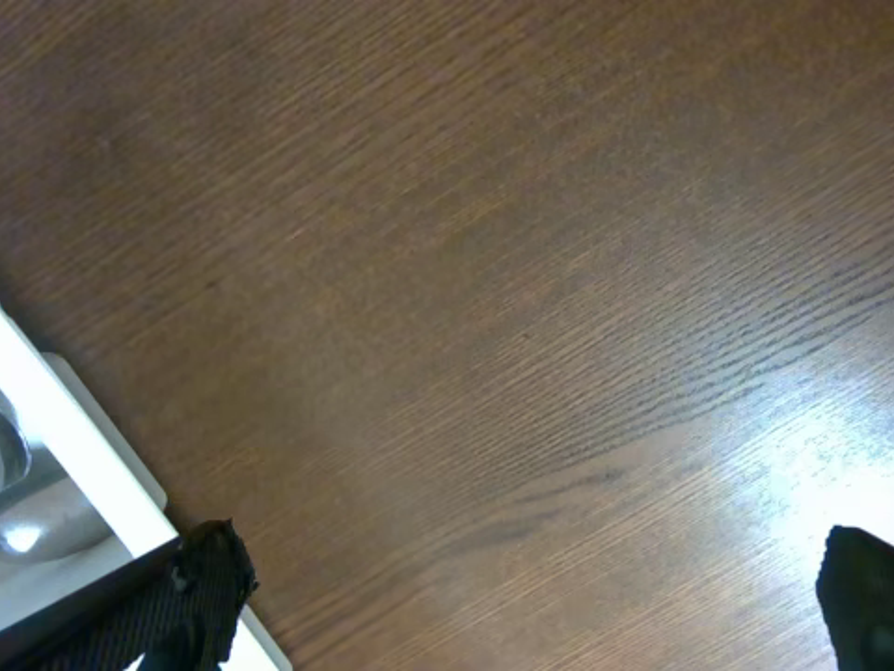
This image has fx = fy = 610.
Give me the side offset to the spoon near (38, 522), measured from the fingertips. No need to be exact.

left: 20 centimeters

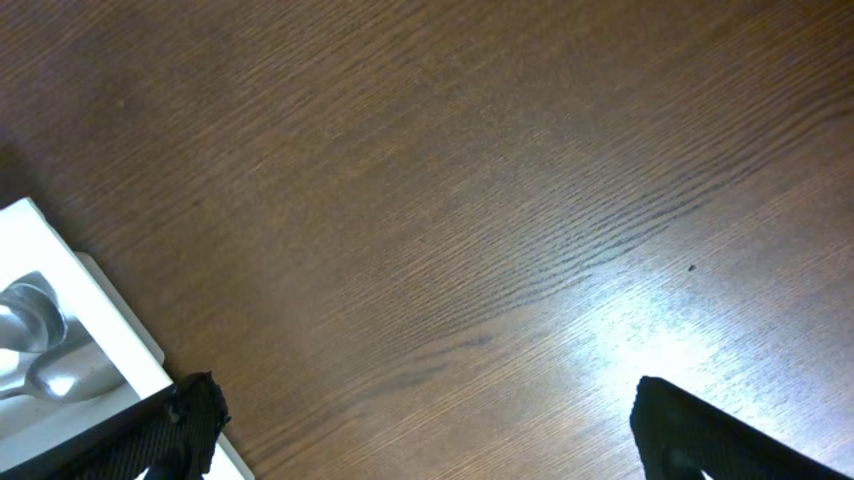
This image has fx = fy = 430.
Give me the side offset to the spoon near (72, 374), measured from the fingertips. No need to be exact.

left: 20 centimeters

